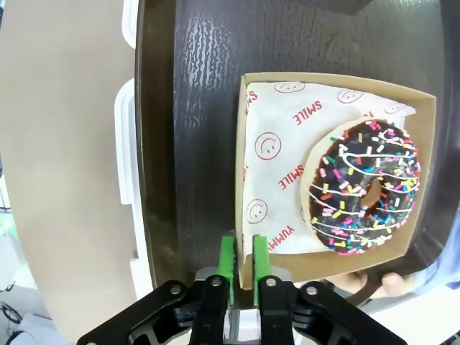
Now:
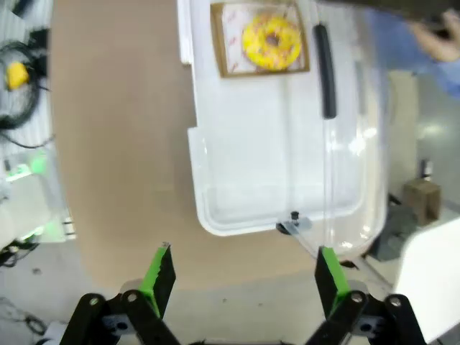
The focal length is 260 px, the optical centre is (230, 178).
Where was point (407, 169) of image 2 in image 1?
hidden
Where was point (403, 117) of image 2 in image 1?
hidden
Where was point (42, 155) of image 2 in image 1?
[11, 218]
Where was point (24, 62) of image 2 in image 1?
out of view
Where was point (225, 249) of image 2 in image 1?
hidden
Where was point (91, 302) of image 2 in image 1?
on the gripper
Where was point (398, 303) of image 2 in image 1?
on the gripper
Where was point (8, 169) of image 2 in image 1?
out of view
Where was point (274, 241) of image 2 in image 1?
hidden
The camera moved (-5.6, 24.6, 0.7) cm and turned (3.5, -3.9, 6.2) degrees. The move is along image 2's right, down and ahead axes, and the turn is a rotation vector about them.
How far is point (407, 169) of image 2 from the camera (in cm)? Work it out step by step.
In image 1: hidden, so can't triangulate
Depth by eye ≈ 138.9 cm
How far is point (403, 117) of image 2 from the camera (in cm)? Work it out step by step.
In image 1: hidden, so can't triangulate
Depth by eye ≈ 130.6 cm
